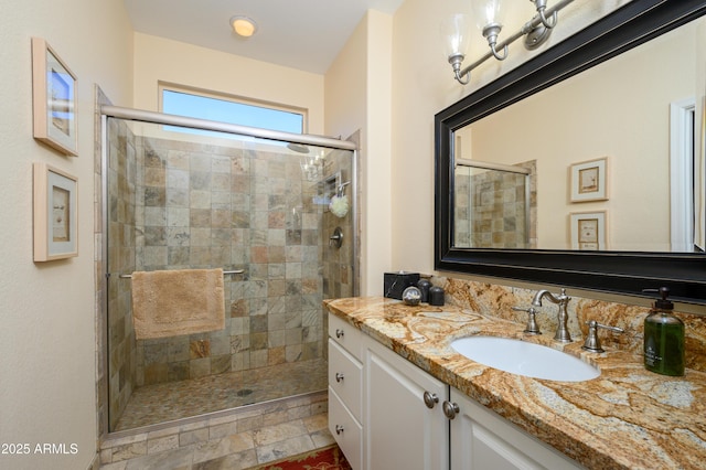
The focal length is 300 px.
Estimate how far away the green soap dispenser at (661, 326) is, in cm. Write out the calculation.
Opposite edges: (664, 286), (663, 375)
Real span ≈ 20.2 cm
Apparent span = sqrt((664 - 663)^2 + (375 - 286)^2) = 89 px
Distance from the camera = focal length * real span / apparent span = 300 * 20.2 / 89 = 68.1 cm
